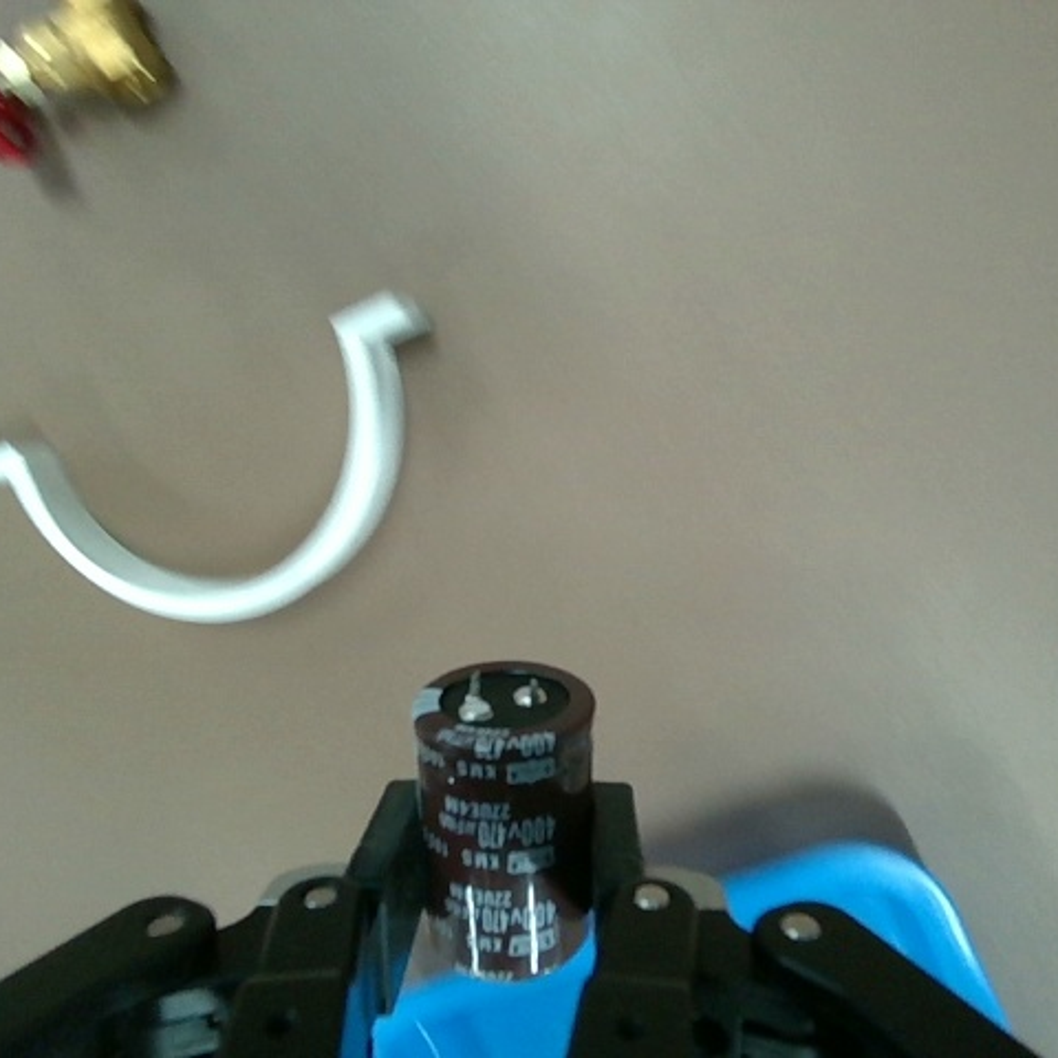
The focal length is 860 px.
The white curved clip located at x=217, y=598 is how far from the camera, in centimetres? Depth: 33.9 centimetres.
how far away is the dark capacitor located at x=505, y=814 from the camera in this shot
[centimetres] Its depth is about 13.6 centimetres.
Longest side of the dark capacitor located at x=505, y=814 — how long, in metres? My estimate is 0.053 metres.
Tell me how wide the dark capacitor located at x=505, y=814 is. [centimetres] Just about 2.9 centimetres.
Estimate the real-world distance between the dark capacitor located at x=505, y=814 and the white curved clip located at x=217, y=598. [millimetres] My estimate is 241 millimetres.
